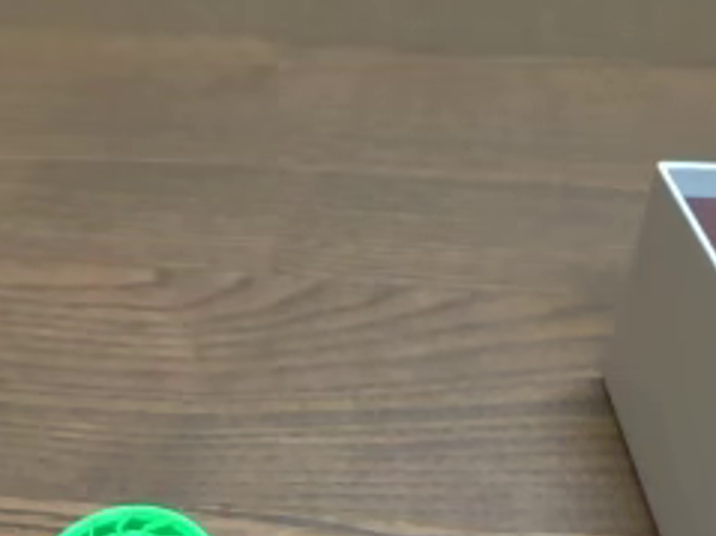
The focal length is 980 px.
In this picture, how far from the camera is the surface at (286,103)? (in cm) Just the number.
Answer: 52.7
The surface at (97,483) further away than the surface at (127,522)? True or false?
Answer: true
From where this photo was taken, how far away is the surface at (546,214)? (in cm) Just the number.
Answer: 45.5
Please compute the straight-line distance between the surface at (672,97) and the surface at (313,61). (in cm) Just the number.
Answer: 20.8
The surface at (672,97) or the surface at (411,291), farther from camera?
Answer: surface at (672,97)
